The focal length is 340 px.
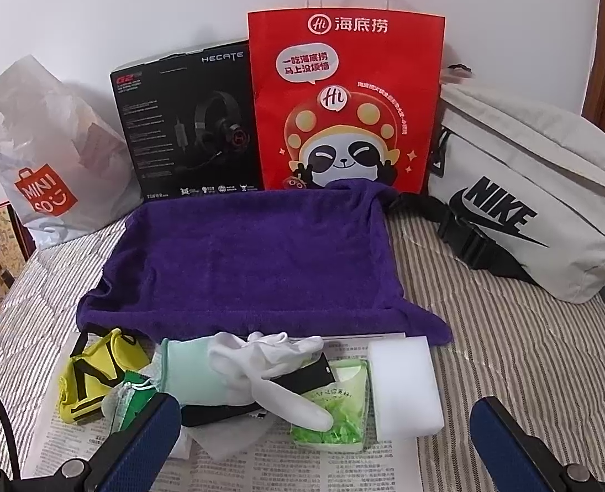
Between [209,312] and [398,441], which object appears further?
[209,312]

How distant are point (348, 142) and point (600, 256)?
0.328m

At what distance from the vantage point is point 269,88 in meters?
0.398

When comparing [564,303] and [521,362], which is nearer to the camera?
[521,362]

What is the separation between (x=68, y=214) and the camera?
43.8 centimetres

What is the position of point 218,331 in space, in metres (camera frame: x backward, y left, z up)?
(-0.302, 0.079, -0.077)

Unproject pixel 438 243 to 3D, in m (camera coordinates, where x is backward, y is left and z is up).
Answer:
(-0.410, -0.172, 0.007)

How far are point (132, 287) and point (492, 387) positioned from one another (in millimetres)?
402

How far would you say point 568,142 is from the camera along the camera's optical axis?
27.0 cm

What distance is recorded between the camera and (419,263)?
384 millimetres

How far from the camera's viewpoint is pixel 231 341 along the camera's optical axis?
0.906 ft

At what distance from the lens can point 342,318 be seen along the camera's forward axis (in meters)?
0.287

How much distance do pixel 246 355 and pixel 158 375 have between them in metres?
0.097

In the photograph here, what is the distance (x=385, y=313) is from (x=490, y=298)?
146mm

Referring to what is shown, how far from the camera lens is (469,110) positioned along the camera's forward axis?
346mm

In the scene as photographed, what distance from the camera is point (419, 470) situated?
0.204m

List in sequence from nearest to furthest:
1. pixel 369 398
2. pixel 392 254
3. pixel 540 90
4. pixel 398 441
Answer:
pixel 398 441 < pixel 369 398 < pixel 392 254 < pixel 540 90
